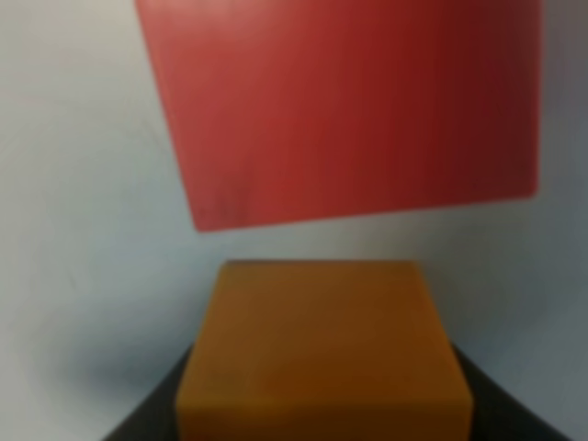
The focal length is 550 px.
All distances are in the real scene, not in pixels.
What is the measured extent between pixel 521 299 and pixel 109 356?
0.08 m

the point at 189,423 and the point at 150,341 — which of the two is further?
the point at 150,341

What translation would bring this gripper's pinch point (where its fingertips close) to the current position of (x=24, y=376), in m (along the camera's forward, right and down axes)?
(0.003, -0.063, 0.003)

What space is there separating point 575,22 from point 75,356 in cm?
11.5

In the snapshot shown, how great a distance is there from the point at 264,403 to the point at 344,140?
4.7cm

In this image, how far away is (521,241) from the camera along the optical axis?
0.11 metres

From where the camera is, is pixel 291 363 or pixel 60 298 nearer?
pixel 291 363

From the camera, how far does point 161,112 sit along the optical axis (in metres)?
0.10

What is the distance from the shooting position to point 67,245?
0.361 feet

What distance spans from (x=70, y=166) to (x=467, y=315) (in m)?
0.08

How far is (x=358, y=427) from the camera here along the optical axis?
86 mm

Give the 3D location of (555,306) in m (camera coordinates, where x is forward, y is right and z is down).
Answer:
(0.112, 0.053, 0.016)

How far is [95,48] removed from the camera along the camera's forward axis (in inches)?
3.73

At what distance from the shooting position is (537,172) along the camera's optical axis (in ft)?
0.33

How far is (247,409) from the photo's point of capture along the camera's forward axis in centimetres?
8.5

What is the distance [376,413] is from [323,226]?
3.6 centimetres

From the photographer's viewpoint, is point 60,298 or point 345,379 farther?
point 60,298

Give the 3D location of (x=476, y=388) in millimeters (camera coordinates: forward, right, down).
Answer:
(94, 31, 28)

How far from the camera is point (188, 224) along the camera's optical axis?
0.11m

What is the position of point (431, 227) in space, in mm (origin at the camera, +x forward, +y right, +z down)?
(105, 26, 1)

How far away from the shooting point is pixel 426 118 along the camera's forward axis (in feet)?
0.32

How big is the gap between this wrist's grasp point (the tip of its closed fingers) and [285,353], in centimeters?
2.9

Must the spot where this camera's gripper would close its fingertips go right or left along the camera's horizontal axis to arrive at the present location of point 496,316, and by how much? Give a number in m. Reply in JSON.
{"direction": "right", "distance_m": 0.037}
